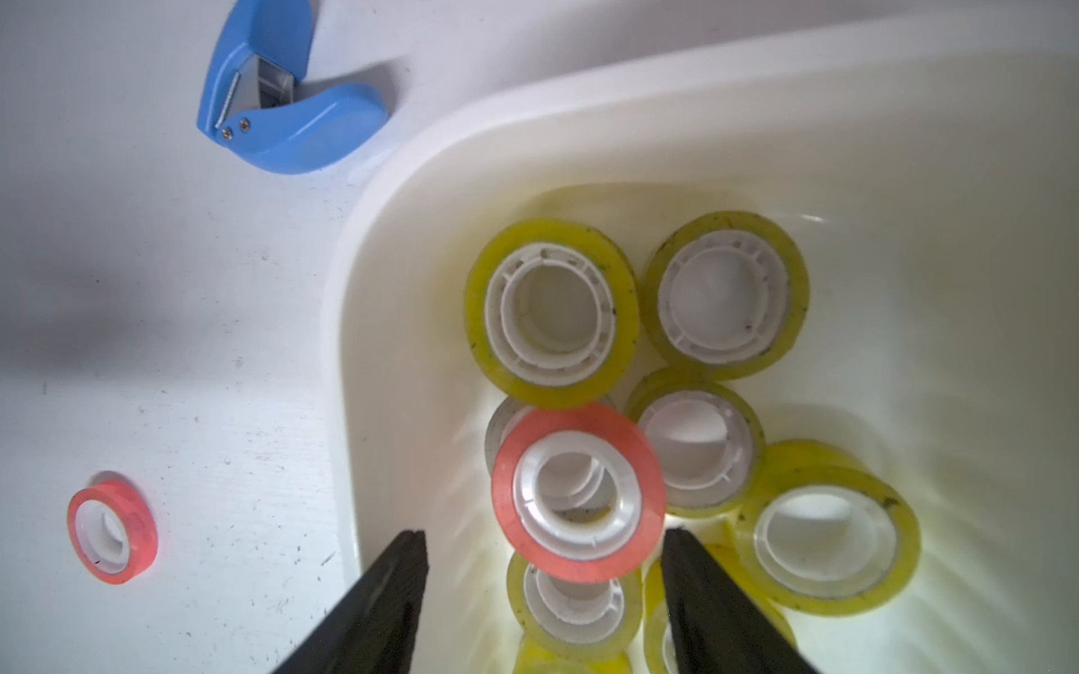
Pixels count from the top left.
(1) Which side of the image would the yellow roll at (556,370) move toward on its way to the blue clip, the left or the right?
Solution: left
(2) Is the gripper opening of 0.074 m wide enough to fit around the yellow roll?
Solution: yep
(3) Judging by the image, which way, down or up, should the blue clip go to reach the yellow roll?
Solution: down
